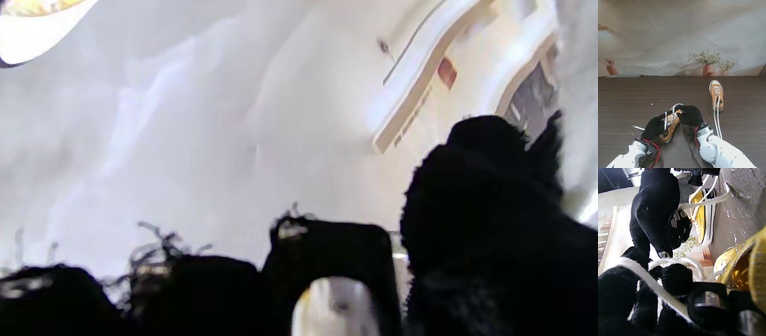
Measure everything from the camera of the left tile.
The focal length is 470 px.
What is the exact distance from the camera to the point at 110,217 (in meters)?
0.415

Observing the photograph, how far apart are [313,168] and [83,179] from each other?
27.7 cm

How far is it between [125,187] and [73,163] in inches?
2.05

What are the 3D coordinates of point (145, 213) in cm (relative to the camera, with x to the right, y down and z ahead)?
(-15.0, 4.4, 43.6)

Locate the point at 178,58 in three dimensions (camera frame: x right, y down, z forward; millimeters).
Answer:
(-125, -112, 474)

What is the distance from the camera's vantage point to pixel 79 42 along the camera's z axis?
1.339ft

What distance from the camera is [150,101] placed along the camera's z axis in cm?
45.0

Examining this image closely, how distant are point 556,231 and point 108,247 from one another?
0.407 metres

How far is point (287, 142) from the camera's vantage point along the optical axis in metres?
0.557

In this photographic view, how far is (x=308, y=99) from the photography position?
0.586 m

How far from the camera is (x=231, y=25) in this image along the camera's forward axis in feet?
1.703

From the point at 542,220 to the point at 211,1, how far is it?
489 mm

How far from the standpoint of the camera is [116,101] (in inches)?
16.83

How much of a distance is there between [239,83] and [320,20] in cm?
15.3

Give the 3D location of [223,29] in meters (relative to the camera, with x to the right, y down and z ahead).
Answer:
(-0.084, -0.151, 0.512)

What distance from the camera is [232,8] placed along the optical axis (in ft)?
1.708

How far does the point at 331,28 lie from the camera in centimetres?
61.5

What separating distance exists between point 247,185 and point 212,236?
7.0 cm
